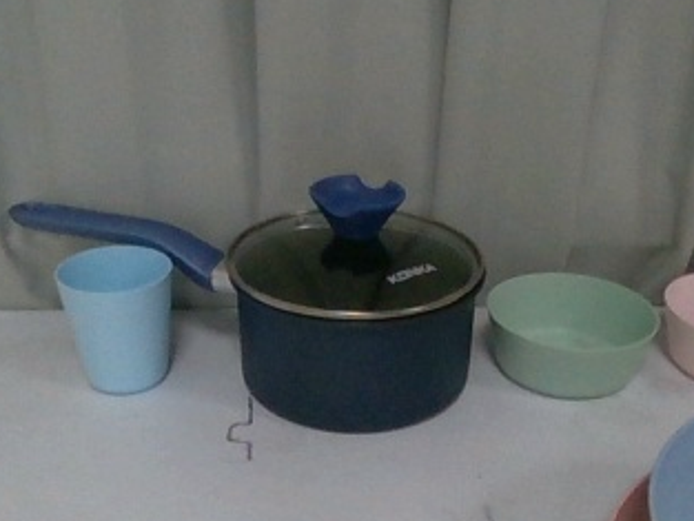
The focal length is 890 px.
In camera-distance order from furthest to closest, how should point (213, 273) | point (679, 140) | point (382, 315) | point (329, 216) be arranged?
1. point (679, 140)
2. point (213, 273)
3. point (329, 216)
4. point (382, 315)

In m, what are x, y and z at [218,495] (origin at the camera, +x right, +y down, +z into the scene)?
(-0.076, 0.138, 0.509)

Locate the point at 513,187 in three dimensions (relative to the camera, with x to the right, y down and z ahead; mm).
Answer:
(122, -53, 669)

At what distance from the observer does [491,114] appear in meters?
0.636

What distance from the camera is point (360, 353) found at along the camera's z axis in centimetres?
53.5

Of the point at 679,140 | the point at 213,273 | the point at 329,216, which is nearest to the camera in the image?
the point at 329,216

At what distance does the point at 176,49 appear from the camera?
0.608 metres

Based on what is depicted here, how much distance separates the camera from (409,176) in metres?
0.664

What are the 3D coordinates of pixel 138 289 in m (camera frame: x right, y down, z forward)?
(-0.135, 0.019, 0.571)

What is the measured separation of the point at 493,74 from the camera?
622mm

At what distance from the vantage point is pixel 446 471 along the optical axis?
534 mm

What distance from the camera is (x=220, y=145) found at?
0.643 meters

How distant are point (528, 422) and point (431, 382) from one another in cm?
7.6

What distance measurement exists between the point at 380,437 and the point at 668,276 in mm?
292

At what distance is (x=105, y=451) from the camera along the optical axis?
549mm

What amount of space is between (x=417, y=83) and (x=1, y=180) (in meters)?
0.308

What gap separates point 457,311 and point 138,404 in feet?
0.744

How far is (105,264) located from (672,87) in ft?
1.370

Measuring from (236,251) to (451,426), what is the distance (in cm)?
18.6

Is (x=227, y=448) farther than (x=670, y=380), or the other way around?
(x=670, y=380)

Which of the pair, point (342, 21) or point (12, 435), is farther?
point (342, 21)

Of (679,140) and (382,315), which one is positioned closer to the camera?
(382,315)

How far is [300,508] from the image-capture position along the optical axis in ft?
1.631
